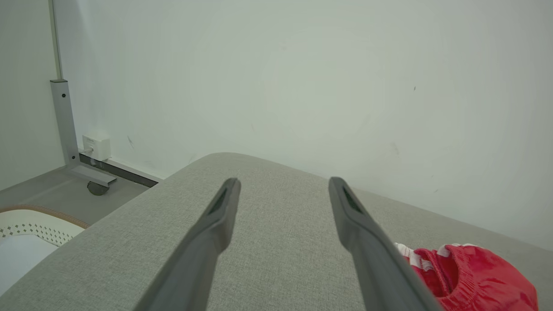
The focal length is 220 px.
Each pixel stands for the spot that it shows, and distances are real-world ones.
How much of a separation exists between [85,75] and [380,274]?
105.8cm

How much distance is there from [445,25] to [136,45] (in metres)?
0.861

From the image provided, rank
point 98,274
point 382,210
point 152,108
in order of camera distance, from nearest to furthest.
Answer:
1. point 98,274
2. point 382,210
3. point 152,108

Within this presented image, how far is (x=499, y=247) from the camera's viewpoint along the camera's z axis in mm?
368

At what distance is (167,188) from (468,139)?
71.6cm

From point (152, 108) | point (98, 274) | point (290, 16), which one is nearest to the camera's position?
point (98, 274)

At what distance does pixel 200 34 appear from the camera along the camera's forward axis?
622 millimetres

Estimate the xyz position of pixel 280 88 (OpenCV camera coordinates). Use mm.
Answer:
(10, -190, 631)

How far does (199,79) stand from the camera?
675 mm

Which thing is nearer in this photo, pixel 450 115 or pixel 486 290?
pixel 486 290

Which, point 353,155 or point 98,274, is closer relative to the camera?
point 98,274

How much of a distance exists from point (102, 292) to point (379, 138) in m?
0.634

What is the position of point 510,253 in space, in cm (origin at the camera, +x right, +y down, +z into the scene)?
(39.8, 16.8, 36.0)

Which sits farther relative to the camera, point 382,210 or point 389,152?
point 389,152

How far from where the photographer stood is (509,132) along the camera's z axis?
54.1 centimetres

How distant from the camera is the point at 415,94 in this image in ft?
1.841

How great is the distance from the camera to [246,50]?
613 mm

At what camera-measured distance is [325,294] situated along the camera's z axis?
0.242m

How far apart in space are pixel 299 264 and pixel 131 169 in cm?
87.6

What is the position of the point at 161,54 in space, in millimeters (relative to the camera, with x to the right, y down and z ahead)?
(-354, -312, 673)

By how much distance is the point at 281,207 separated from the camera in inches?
14.17

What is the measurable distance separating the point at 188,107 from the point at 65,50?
0.512 meters

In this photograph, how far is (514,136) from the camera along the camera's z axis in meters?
0.541
